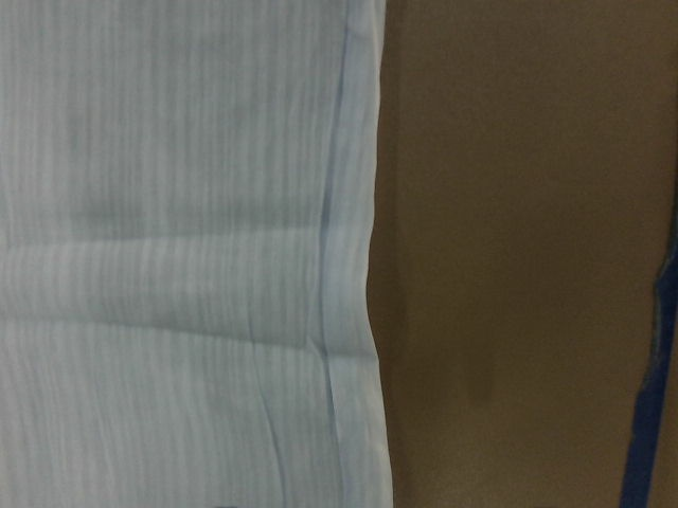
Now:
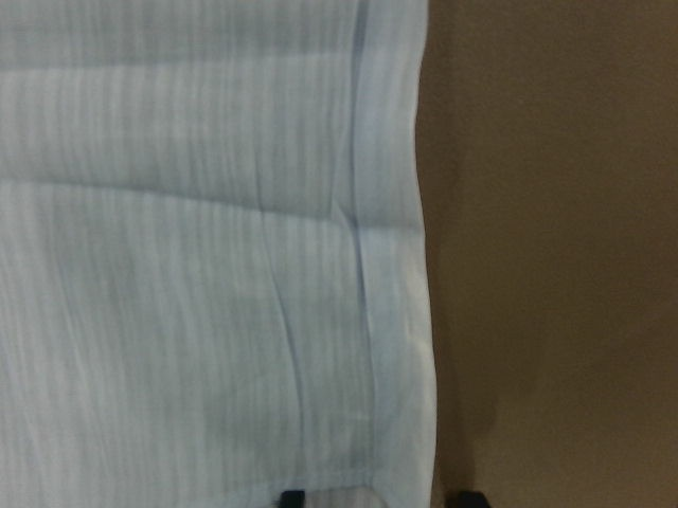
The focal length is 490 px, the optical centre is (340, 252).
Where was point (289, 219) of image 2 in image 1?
[274, 349]
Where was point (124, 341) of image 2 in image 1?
[144, 443]
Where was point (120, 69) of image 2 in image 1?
[148, 242]
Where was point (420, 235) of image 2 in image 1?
[375, 362]
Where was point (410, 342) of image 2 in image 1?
[369, 444]
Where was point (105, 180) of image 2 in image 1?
[134, 321]
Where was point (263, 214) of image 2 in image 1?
[254, 345]
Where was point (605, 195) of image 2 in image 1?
[516, 330]
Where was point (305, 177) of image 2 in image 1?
[286, 319]
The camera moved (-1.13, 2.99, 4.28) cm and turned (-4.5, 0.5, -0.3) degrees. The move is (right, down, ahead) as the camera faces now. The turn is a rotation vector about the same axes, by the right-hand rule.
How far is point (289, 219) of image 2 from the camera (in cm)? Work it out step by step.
Match in image 1: (274, 349)
Lens distortion: small
Corrected for the turn = (274, 349) rotated by (4.5, -0.5, 0.3) degrees = (270, 309)
Disparity in y = 309 - 219 = 90 px
Pixels from centre = 309 - 252 = 57 px
Depth = (focal length * move down - pixels from centre * move ahead) / disparity = (490 * 2.99 - 57 * 4.28) / 90 = (1465.1 - 243.96) / 90 = 1221.14 / 90 = 13.6 cm
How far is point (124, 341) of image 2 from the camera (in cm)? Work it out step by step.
Match in image 1: (144, 443)
Lens distortion: small
Corrected for the turn = (144, 443) rotated by (4.5, -0.5, 0.3) degrees = (143, 399)
Disparity in y = 399 - 341 = 58 px
Pixels from centre = 399 - 252 = 147 px
Depth = (focal length * move down - pixels from centre * move ahead) / disparity = (490 * 2.99 - 147 * 4.28) / 58 = (1465.1 - 629.16) / 58 = 835.94 / 58 = 14.4 cm
